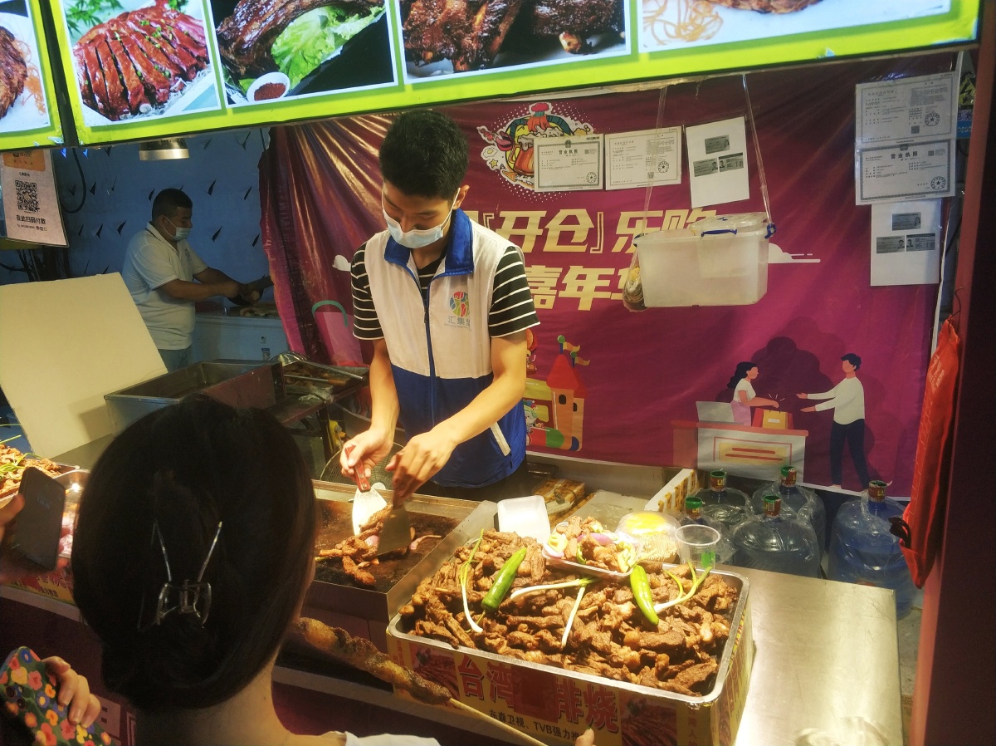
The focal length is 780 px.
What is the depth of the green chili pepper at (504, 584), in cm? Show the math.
Endpoints: (522, 547), (487, 612)
Actual span ≈ 12.7 cm
Span in the image = √((522 - 487)² + (612 - 547)²) = 74 px
Distance from the camera = focal length · actual span / span in the image = 780 · 12.7 / 74 = 133.9 cm
